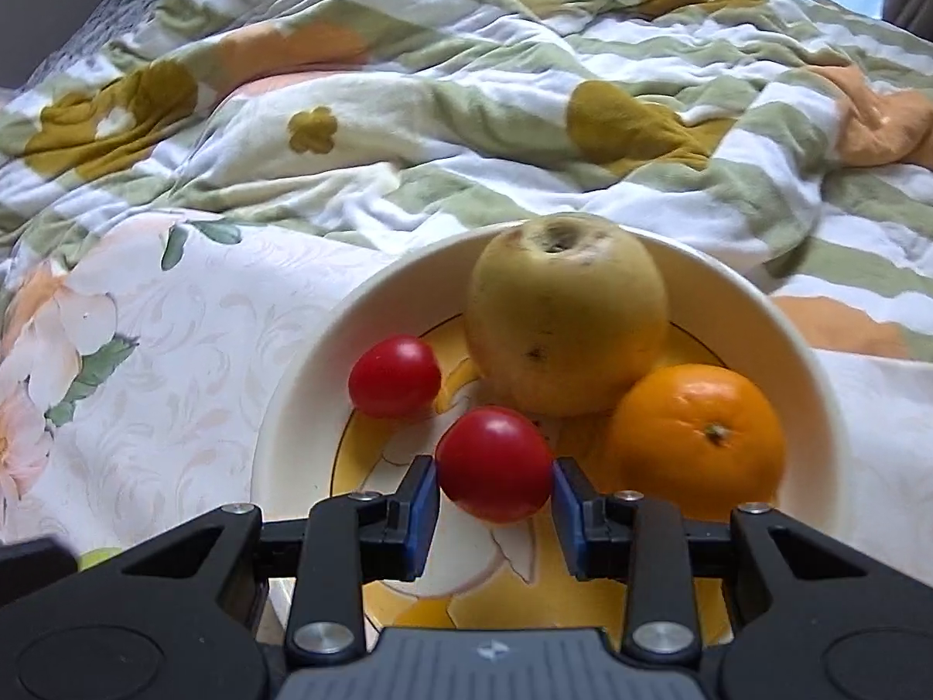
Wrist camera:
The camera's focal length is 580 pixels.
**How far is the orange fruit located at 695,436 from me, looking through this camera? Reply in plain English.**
The camera is separated from the orange fruit located at 695,436 by 149 millimetres.

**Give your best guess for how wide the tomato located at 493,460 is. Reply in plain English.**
To grasp the tomato located at 493,460, the gripper must open about 29 millimetres.

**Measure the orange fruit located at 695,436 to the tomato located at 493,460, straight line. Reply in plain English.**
The straight-line distance between the orange fruit located at 695,436 and the tomato located at 493,460 is 58 millimetres.

